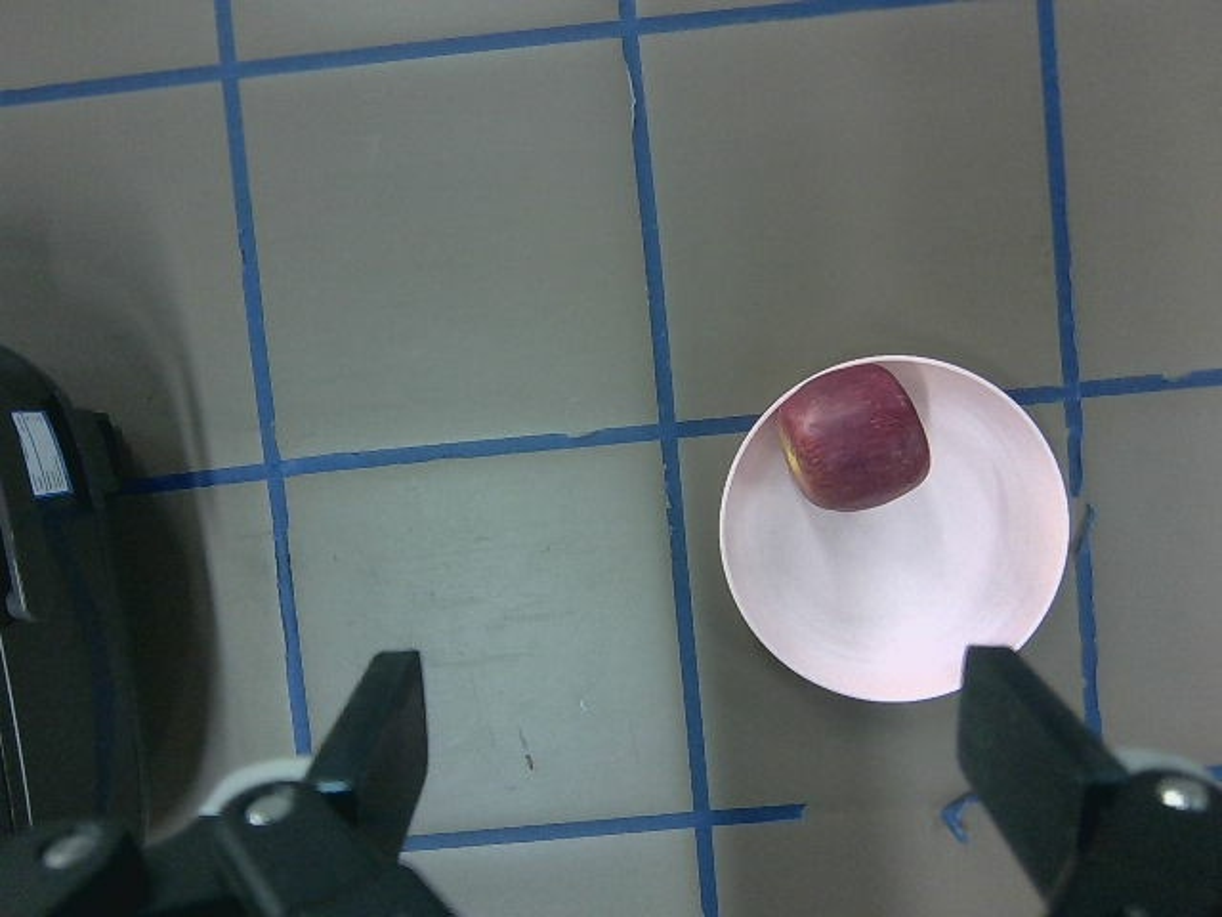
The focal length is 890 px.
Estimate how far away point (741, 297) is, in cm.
52.4
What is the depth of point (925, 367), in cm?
50.3
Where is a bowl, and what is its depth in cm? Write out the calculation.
Location: (871, 600)
Edge pixels: (748, 625), (1036, 427)
Apparent span = √((1036 − 748)² + (625 − 427)²) = 349 px
Actual span ≈ 19.6 cm
Distance = focal length × actual span / apparent span = 890 × 19.6 / 349 = 50.0 cm
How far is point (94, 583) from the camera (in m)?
0.471
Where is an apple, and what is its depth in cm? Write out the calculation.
Location: (854, 444)
Edge pixels: (830, 371), (876, 507)
Apparent span = √((876 − 830)² + (507 − 371)²) = 144 px
Actual span ≈ 7.5 cm
Distance = focal length × actual span / apparent span = 890 × 7.5 / 144 = 46.4 cm
